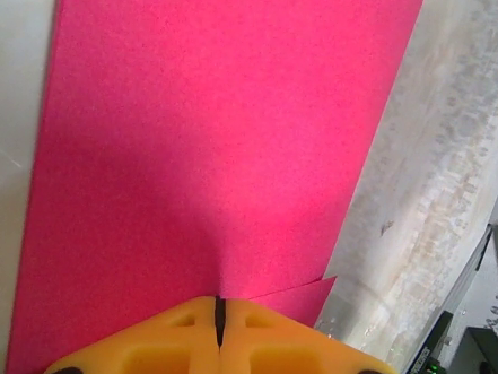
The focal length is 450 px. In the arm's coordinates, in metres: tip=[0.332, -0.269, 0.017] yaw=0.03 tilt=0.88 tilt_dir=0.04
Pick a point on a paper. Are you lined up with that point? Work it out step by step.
Paper: at (224, 88)
Spot straight below the gripper: (208, 314)
Error right in the picture: about 0.002 m
Error up in the picture: about 0.050 m
Picture right, in the arm's axes = (cos(yaw), sin(yaw)) = (cos(0.03), sin(0.03)) = (1.000, 0.030)
Picture up, in the arm's axes = (-sin(yaw), cos(yaw)) = (-0.030, 1.000)
Move = error right * picture right + error up * picture up = 0.002 * (1.000, 0.030) + 0.050 * (-0.030, 1.000) = (0.001, 0.050) m
New position = tip + move = (0.332, -0.269) + (0.001, 0.050) = (0.333, -0.219) m
Length of the move = sqrt(0.001^2 + 0.050^2) = 0.050 m
Lined up (within 0.02 m)? 0.050 >= 0.02, so no
